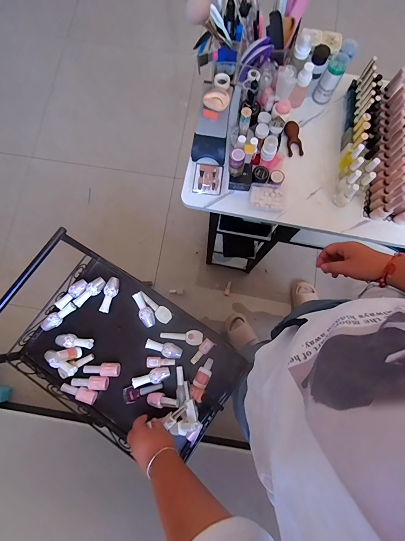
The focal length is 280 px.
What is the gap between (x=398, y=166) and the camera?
0.617 metres

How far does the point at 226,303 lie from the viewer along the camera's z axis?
86.13 inches

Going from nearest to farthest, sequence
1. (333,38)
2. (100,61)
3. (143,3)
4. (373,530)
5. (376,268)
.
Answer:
1. (373,530)
2. (376,268)
3. (333,38)
4. (143,3)
5. (100,61)

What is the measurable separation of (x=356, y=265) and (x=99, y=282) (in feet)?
1.944

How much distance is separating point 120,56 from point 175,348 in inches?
89.60

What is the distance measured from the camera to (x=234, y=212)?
0.669 meters

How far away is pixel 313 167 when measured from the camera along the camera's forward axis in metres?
0.689

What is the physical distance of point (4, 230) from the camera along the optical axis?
1.417 meters

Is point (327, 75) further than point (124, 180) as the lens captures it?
No

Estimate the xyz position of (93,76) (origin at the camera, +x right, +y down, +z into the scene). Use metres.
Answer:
(-0.819, -1.455, 2.109)

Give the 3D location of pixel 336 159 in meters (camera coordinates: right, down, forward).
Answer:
(0.339, -0.281, 0.709)

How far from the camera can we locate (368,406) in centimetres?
20.1

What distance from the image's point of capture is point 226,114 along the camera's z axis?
645 mm

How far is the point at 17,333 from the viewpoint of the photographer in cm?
127.2

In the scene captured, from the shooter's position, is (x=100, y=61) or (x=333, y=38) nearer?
(x=333, y=38)

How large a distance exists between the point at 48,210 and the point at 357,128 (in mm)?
1403

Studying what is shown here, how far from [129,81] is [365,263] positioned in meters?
2.371

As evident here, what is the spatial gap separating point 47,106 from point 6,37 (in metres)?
0.406

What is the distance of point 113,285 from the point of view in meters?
0.721

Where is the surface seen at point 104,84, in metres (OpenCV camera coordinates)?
(-0.755, -1.437, 2.164)

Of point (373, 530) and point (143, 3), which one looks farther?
point (143, 3)

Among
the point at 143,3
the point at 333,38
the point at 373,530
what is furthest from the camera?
the point at 143,3

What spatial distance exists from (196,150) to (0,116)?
183.3 centimetres
